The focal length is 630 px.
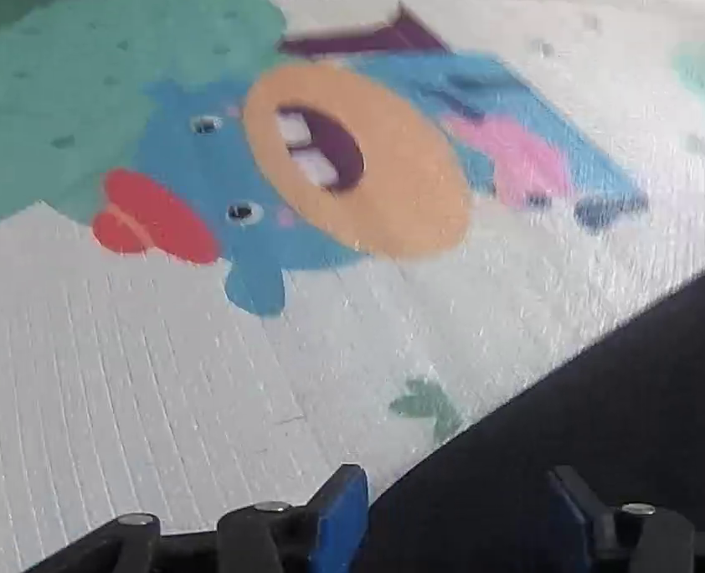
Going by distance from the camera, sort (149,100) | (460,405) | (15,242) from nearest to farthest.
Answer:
(460,405) < (15,242) < (149,100)

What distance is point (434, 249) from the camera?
266 millimetres

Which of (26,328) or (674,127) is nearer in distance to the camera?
(26,328)

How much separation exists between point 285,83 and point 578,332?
8.51 inches

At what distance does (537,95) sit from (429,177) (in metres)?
0.133

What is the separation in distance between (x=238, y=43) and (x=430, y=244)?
0.205m

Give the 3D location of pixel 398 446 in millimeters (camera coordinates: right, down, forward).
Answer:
(15, 52, 200)

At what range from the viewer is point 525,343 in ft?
0.774

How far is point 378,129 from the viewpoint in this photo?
0.324 meters

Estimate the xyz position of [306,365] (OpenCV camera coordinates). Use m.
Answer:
(-0.017, 0.027, 0.218)

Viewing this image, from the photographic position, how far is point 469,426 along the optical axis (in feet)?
0.672

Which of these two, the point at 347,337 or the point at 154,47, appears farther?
the point at 154,47

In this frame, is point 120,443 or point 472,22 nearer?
point 120,443

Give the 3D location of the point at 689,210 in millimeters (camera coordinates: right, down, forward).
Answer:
(190, -47, 318)

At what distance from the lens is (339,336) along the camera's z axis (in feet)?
0.750

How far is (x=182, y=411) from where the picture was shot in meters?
0.200

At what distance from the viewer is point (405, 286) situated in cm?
25.0

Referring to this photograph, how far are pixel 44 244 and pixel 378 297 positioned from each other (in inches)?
5.68

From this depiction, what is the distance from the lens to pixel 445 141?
32.5 cm

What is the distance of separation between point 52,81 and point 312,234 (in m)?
0.207

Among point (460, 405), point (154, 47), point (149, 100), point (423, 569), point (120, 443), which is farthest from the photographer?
point (154, 47)

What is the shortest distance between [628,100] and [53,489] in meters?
0.418

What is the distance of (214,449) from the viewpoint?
7.58 inches
